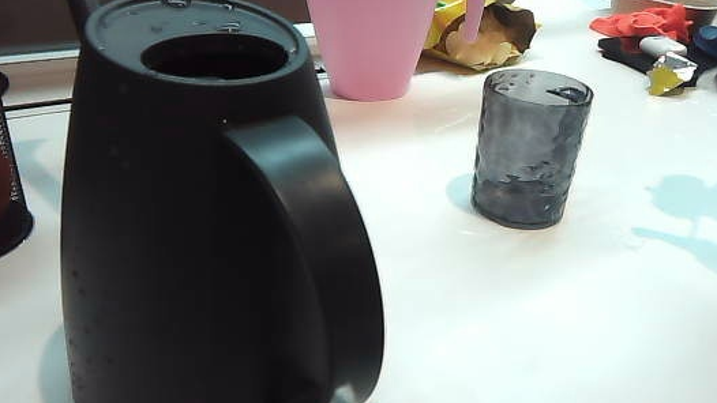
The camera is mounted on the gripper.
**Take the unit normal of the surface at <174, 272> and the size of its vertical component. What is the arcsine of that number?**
approx. 11°

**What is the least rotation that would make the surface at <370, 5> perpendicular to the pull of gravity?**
approx. 82°

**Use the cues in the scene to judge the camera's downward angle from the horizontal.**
approx. 31°

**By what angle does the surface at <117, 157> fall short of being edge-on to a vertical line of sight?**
approx. 15°

